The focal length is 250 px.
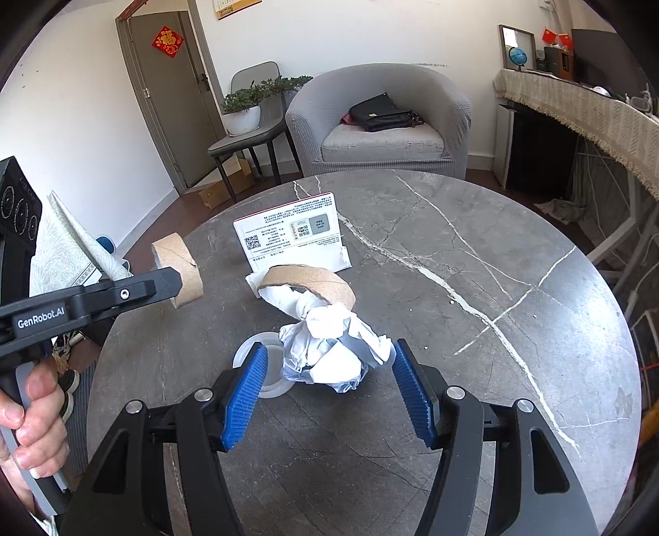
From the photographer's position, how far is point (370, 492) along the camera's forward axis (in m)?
0.086

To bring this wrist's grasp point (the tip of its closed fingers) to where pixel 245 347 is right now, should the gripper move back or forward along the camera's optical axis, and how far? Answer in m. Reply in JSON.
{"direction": "forward", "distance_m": 0.019}

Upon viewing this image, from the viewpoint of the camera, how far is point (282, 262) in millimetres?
196

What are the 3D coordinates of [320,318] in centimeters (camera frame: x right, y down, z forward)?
(-0.3, 1.7, 10.6)

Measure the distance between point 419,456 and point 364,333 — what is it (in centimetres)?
6.9

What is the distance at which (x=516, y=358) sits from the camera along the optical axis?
0.113 meters

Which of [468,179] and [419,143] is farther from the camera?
[468,179]

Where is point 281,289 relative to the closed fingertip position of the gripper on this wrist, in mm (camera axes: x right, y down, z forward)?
(-28, -30, 14)

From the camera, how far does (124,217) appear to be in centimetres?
149.5

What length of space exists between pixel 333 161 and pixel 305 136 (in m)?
0.147

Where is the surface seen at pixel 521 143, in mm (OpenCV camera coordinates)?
(991, -692, 876)

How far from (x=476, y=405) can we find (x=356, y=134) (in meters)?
1.069

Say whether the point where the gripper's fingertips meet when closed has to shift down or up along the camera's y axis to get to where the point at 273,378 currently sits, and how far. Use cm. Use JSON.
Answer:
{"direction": "down", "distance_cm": 2.3}

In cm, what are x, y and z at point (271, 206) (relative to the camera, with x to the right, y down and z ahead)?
(-6.7, -8.2, 28.1)

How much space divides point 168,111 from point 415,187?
8.192 feet

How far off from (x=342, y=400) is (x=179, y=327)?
0.474ft

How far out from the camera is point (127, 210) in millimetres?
1514

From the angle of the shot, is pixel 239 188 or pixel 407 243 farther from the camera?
pixel 239 188

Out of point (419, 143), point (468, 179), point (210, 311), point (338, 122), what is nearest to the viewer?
point (210, 311)

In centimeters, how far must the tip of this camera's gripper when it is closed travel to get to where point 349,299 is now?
3.2

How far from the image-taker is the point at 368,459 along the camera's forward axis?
0.323ft

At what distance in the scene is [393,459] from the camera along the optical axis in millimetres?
96

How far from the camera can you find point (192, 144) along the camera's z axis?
77.52 inches

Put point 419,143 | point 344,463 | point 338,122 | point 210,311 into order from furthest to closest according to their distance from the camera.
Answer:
point 338,122, point 419,143, point 210,311, point 344,463

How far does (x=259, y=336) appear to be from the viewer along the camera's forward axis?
161 millimetres

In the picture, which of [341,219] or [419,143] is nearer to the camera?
[341,219]

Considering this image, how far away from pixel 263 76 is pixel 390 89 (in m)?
0.736
